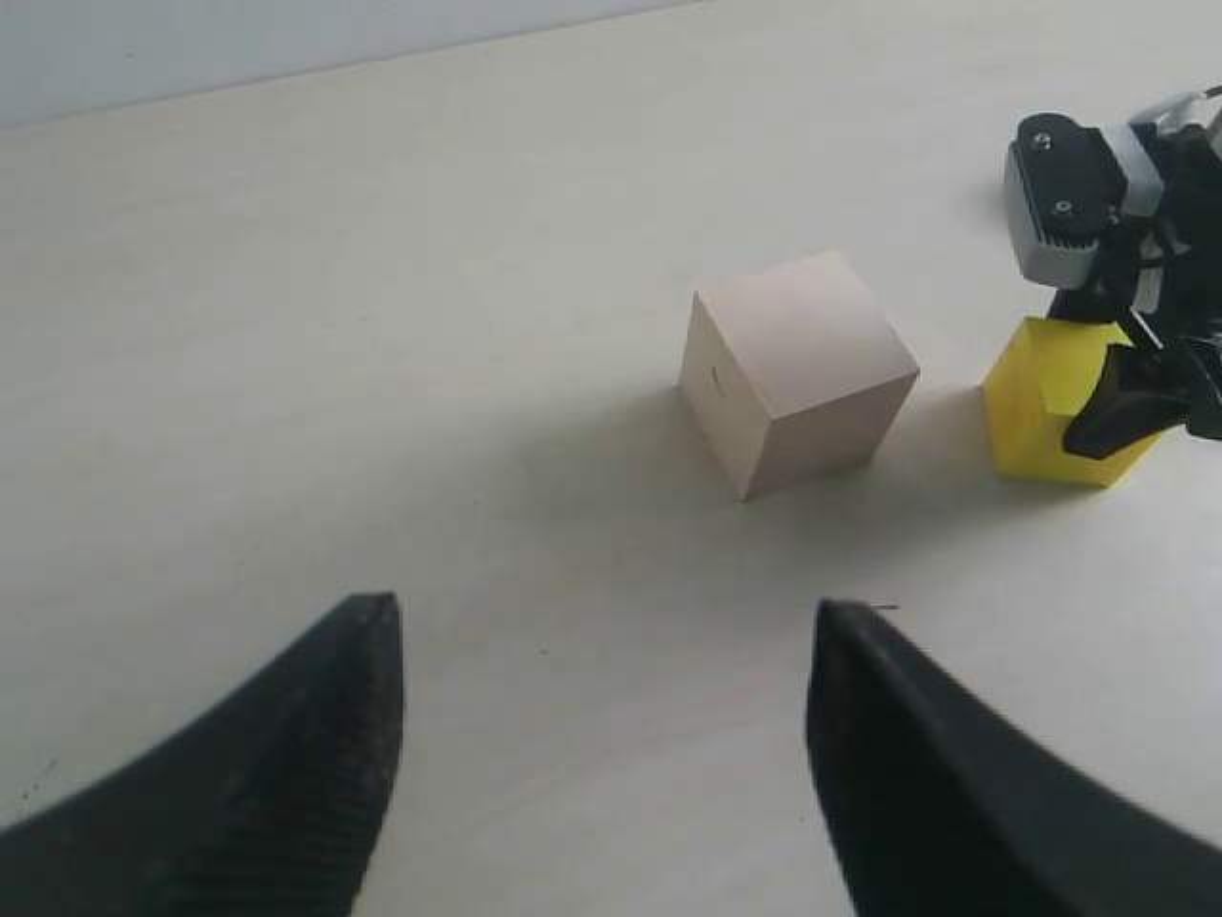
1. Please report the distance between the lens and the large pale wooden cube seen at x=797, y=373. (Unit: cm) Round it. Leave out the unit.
43
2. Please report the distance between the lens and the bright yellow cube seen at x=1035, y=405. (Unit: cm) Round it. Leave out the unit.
46
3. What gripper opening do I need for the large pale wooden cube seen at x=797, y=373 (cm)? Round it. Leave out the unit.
11
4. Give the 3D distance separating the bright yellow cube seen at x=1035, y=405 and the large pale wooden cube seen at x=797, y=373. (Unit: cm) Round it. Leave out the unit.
12
